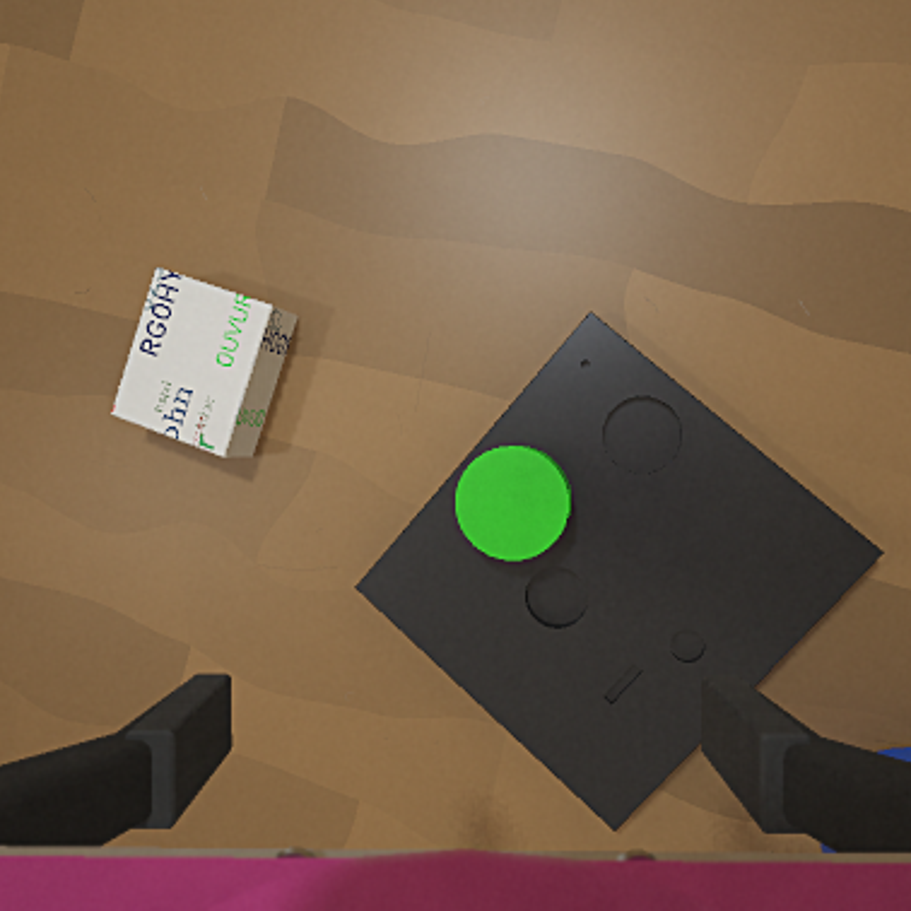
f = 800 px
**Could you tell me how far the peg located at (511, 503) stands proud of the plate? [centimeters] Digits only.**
2.4

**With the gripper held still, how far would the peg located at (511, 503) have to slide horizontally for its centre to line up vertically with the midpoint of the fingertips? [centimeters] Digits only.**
3.0

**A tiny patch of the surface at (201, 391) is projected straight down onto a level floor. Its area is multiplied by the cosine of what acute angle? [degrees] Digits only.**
0

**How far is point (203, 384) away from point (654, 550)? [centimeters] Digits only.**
21.6

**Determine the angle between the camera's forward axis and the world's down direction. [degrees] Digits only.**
11

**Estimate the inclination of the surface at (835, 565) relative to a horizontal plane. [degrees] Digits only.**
0

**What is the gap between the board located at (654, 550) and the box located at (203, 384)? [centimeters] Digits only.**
8.3

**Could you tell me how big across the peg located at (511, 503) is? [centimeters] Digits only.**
4.8

